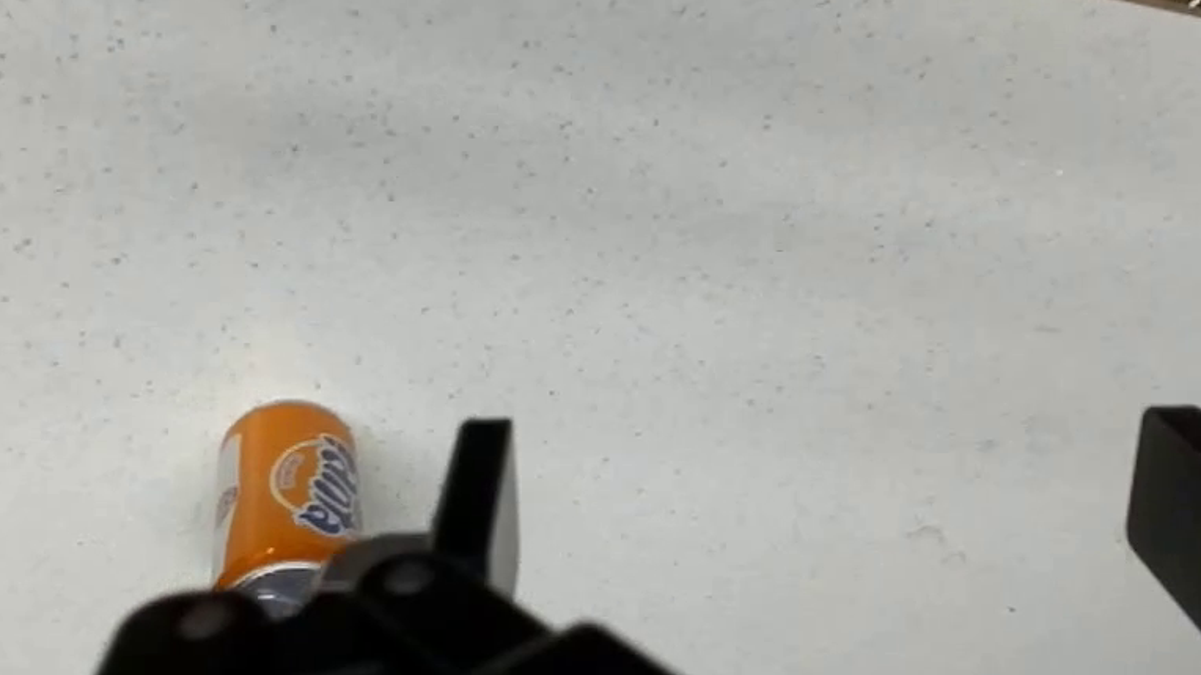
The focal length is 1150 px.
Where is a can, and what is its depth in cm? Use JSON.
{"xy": [286, 515], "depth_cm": 42.5}
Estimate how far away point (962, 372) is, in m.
0.58
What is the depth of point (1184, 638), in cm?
73.7
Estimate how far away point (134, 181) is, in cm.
42.7
